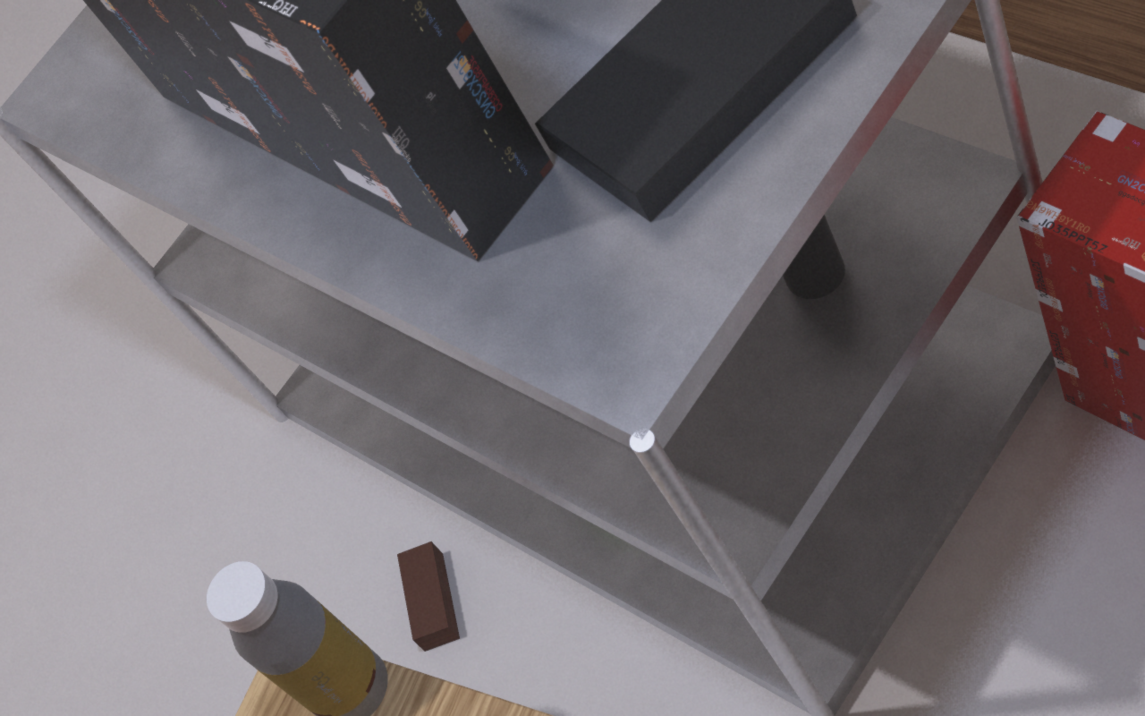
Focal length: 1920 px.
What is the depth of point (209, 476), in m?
1.241
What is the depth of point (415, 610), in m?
1.116
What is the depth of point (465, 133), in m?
0.786
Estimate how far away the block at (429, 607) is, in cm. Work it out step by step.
Real span ≈ 6.2 cm
Endpoints: (417, 546), (437, 647)
Span in the image = √((437 − 417)² + (647 − 546)²) = 103 px
Distance from the camera = focal length × real span / span in the image = 1920 × 6.2 / 103 = 115.6 cm
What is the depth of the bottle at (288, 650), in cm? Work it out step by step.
Real span ≈ 4.2 cm
Endpoints: (267, 676), (325, 608)
Span in the image = √((325 − 267)² + (676 − 608)²) = 89 px
Distance from the camera = focal length × real span / span in the image = 1920 × 4.2 / 89 = 90.6 cm
